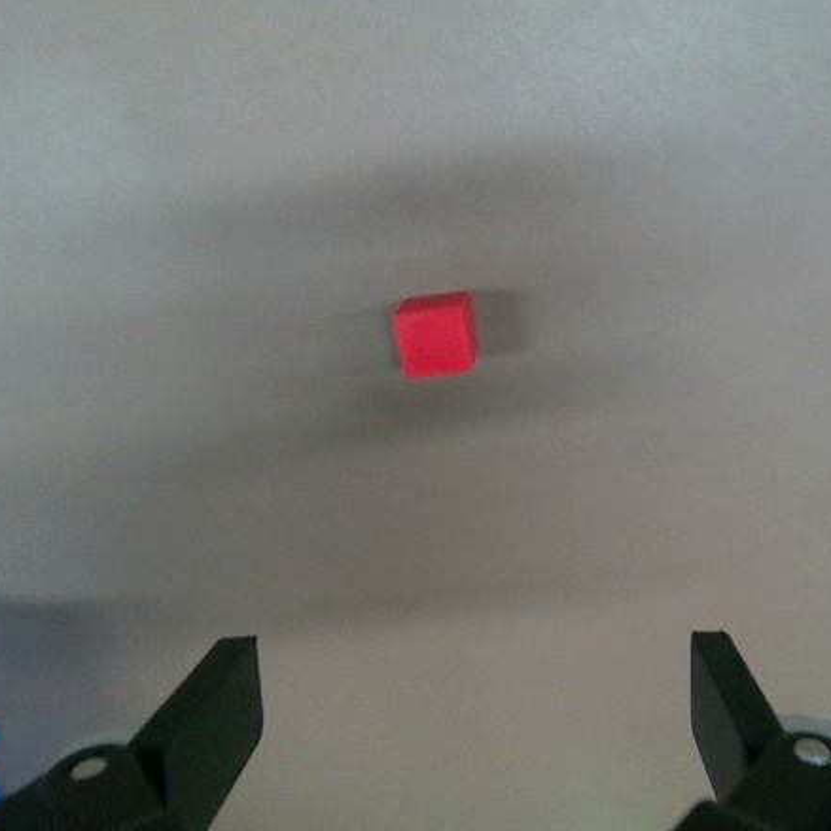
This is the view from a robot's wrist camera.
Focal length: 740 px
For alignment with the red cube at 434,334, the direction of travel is left.
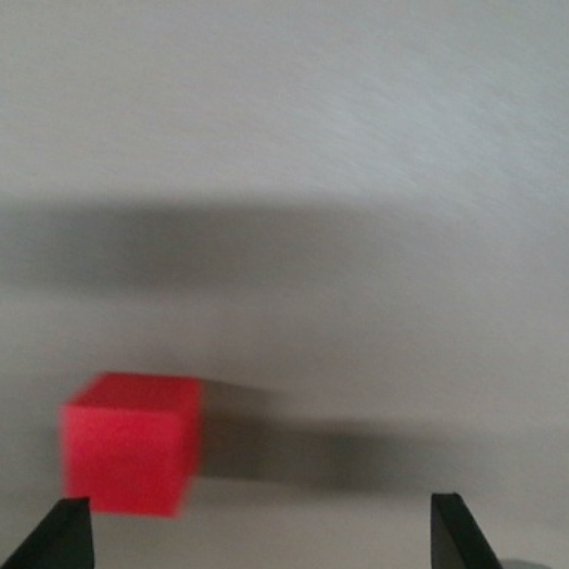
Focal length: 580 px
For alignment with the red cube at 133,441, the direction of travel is left.
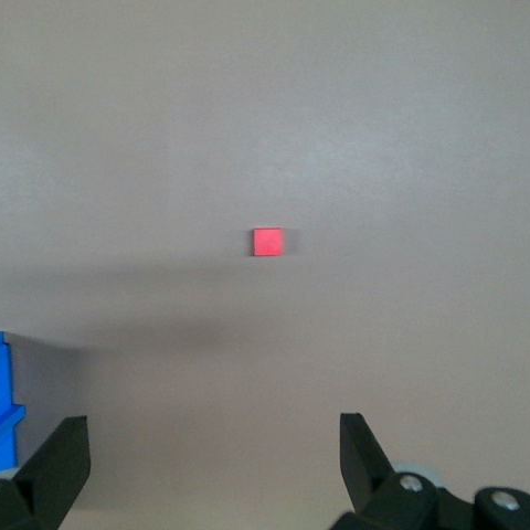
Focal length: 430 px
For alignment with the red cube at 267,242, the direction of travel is right.
